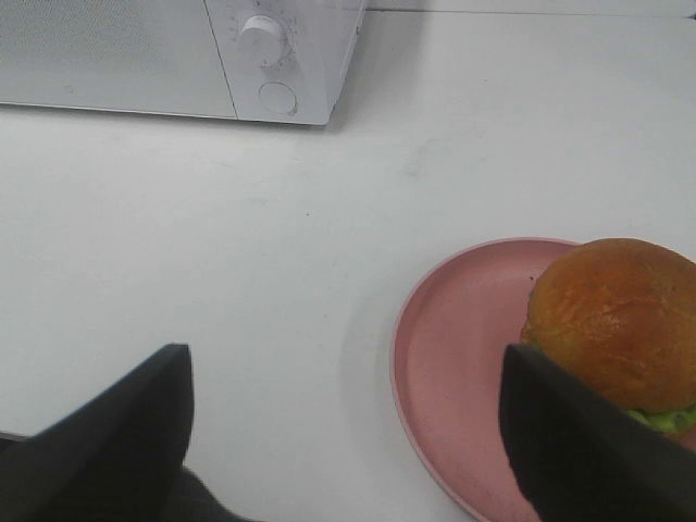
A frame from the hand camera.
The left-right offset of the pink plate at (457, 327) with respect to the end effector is 0.08 m right.
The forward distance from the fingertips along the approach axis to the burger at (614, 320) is 0.15 m.
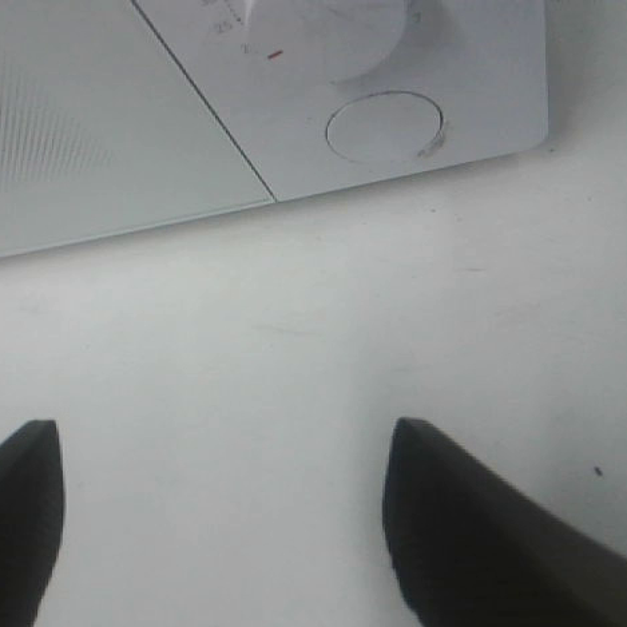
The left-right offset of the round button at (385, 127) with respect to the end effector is 0.05 m right.
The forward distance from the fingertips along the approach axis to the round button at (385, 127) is 0.11 m.
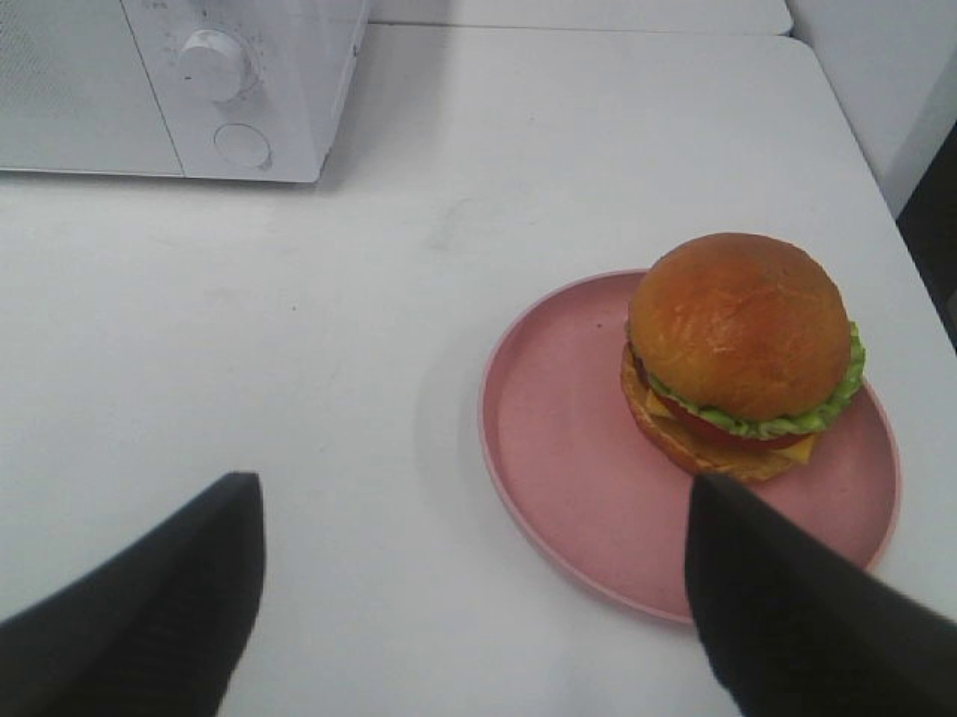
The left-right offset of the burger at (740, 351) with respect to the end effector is 0.12 m right.
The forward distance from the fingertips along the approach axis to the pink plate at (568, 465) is 0.24 m.
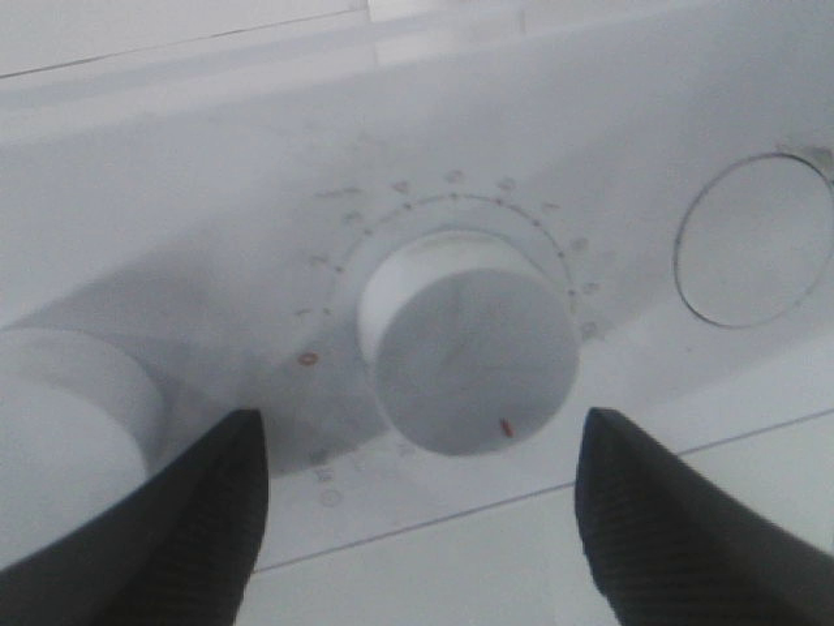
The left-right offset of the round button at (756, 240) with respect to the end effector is 0.07 m right.
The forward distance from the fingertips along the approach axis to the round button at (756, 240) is 0.02 m.
